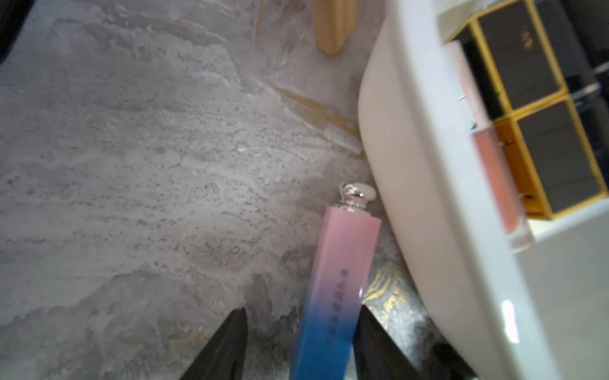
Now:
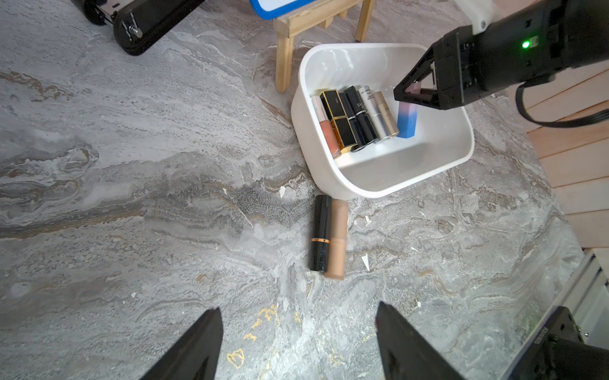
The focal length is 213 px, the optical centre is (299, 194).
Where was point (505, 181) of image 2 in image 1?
out of view
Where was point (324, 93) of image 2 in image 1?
[488, 29]
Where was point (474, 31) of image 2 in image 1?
moved
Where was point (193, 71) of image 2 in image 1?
[110, 64]
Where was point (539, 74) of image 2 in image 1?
moved
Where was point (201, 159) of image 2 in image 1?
[154, 290]
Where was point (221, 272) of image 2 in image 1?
out of view
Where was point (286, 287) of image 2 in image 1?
out of view
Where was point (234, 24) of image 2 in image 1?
out of view
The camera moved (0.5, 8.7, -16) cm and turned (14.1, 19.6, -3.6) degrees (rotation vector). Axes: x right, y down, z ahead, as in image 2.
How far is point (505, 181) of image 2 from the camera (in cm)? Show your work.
Same point in image 1: out of view, so can't triangulate
Depth ~ 41.1 cm
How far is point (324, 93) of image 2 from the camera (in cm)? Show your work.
Same point in image 1: (488, 29)
Lens distortion: small, but non-square pixels can throw off triangulation
Depth ~ 25.5 cm
